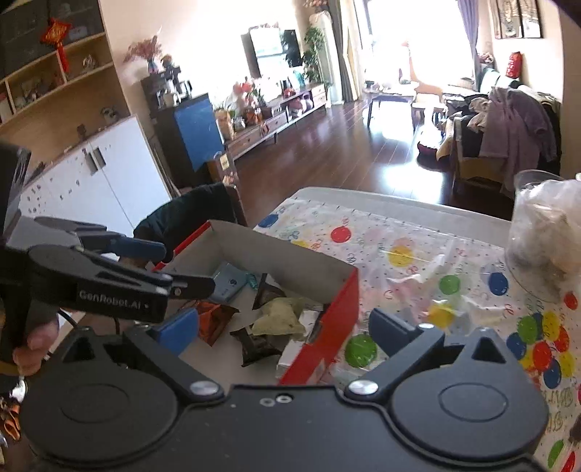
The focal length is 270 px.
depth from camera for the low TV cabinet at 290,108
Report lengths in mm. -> roughly 3296 mm
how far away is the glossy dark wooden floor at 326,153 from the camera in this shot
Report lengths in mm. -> roughly 2721 mm
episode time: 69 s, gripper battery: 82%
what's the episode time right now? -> 69 s
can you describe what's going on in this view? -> a black gripper is over a table with a colorful dotted tablecloth, where an open box holds some packets and a clear plastic container sits off to the right. behind it is a living space with a dark shiny wooden floor, cabinets along the left and a chair with clothes draped over it. daylight comes in from the windows at the back.
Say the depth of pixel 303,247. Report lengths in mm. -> roughly 363 mm
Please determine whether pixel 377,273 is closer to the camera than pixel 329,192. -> yep
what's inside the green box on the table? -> the box is actually red with a grey inside, and it holds a few crumpled packets and wrappers.
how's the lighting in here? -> it's bright with daylight from the back windows, which leaves glare on the floor and tabletop.
